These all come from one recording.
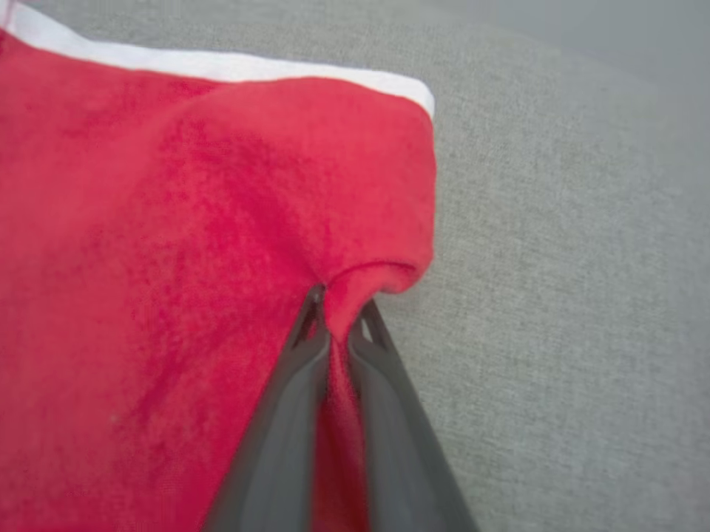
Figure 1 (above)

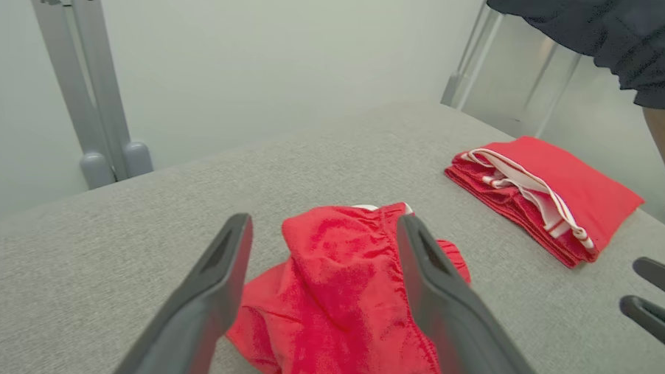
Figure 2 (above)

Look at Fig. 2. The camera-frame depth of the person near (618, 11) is 94.9 centimetres.
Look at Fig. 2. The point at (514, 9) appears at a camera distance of 107.4 centimetres.
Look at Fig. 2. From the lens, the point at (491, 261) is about 33.2 centimetres away.
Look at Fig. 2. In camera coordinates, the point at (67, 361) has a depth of 19.8 centimetres.
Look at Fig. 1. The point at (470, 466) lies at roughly 13.2 centimetres from the camera.
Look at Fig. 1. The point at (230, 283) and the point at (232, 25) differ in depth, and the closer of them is the point at (230, 283).
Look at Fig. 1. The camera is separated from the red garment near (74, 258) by 12.0 centimetres.
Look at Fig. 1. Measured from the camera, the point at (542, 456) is 13.9 centimetres away.
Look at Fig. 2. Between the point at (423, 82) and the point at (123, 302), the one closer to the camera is the point at (123, 302).
